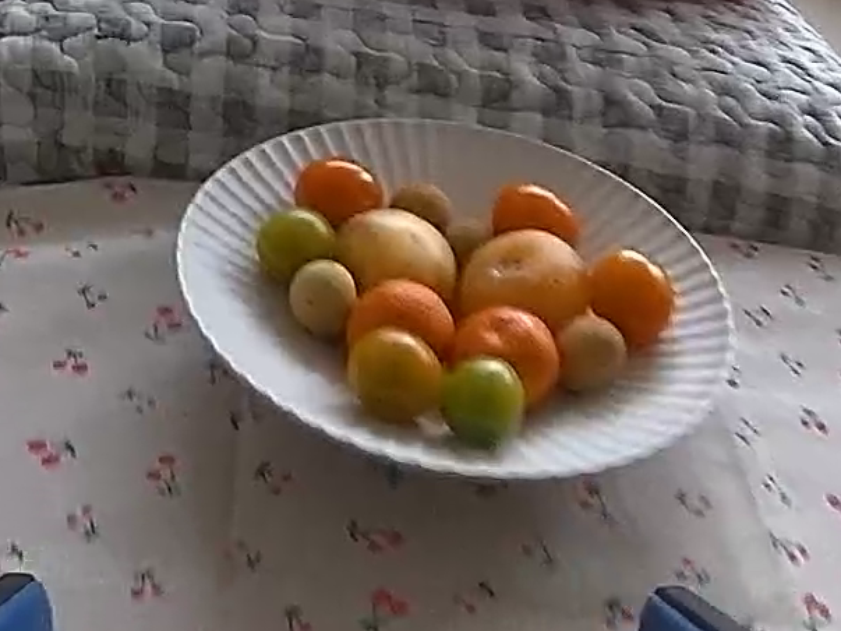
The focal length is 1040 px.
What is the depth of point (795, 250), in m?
0.493
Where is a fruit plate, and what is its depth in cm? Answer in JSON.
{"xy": [573, 436], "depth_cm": 34.4}
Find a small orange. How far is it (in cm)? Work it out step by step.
Location: (512, 335)
Endpoints: (465, 320), (558, 376)
Size in the image = √((558 - 465)² + (376 - 320)²) = 109 px
Actual size ≈ 3.8 cm
Depth = focal length × actual size / size in the image = 1040 × 3.8 / 109 = 36.3 cm
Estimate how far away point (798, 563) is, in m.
0.345
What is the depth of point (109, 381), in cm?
38.0
